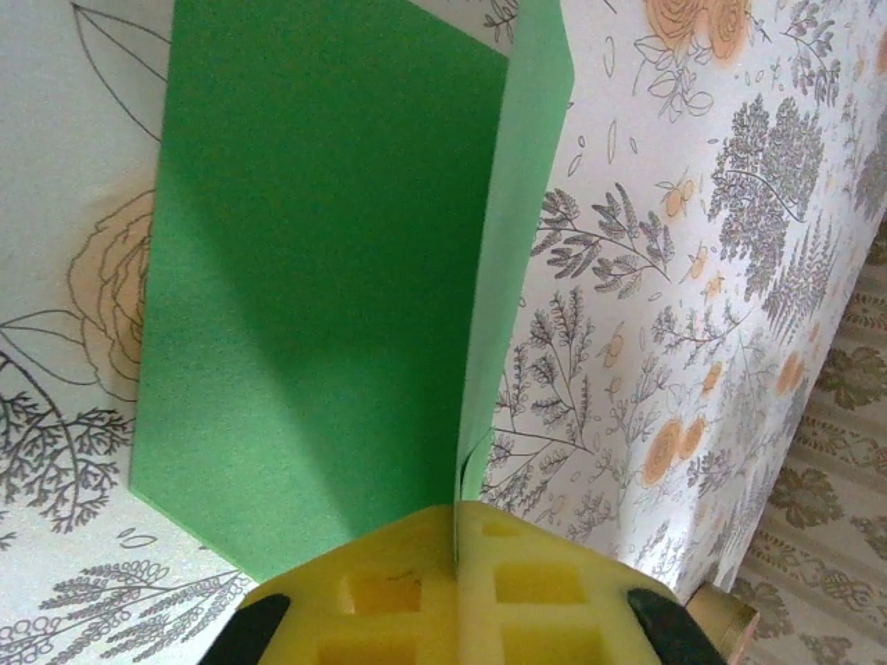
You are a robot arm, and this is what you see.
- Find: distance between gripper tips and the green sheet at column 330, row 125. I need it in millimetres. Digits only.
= 78
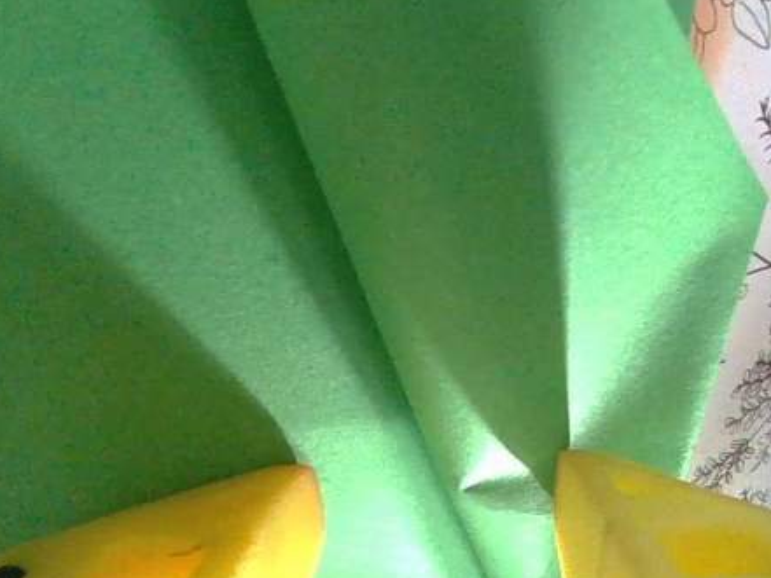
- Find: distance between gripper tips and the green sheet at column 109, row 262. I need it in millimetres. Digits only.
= 52
